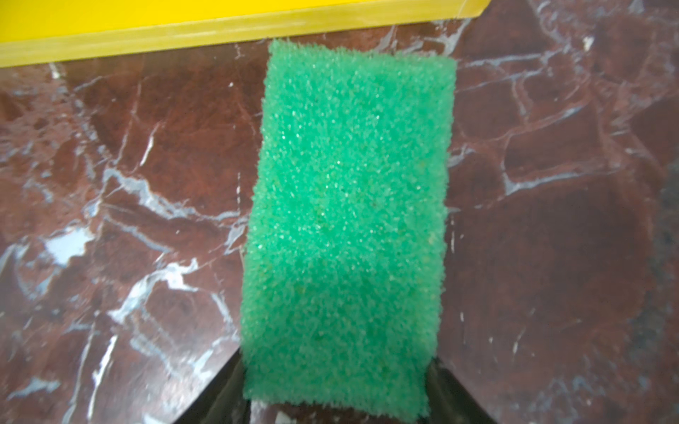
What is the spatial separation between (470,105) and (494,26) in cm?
3.9

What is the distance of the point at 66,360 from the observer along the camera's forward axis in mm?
102

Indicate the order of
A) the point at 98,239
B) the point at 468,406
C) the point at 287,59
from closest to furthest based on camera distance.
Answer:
1. the point at 468,406
2. the point at 287,59
3. the point at 98,239

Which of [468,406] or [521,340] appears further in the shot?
[521,340]

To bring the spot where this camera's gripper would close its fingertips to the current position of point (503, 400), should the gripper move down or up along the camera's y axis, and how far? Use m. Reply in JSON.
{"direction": "down", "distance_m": 0.019}

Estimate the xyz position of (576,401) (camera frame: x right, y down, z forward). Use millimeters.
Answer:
(97, 69, 94)

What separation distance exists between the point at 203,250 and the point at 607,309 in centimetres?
17.1

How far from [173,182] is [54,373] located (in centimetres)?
9.1

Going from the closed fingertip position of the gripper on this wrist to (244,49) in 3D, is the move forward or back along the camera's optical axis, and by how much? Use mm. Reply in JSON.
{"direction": "forward", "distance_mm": 21}

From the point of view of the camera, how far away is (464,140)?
10.7 cm

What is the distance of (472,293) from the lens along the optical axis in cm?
10.0

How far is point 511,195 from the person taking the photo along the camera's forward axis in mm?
104

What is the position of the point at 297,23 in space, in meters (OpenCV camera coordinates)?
(-0.015, -0.081, 0.109)

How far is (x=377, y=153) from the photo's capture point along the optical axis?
82 millimetres

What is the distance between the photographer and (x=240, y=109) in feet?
0.37

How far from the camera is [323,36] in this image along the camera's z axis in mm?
114

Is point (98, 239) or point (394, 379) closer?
point (394, 379)

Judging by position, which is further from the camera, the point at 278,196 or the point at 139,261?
the point at 139,261

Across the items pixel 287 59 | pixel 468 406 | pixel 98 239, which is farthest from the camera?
pixel 98 239

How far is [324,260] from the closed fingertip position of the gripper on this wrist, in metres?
0.04

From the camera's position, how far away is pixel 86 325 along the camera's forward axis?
10.4 cm

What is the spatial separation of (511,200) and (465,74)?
5.8 cm

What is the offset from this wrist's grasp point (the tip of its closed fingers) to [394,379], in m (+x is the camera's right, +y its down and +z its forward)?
(0.021, -0.001, -0.017)

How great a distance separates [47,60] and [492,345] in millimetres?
238

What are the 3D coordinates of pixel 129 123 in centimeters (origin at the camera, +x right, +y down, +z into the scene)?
(-9.5, -4.0, 11.3)

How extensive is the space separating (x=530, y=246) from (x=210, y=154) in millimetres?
146

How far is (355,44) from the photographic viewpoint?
0.11 metres
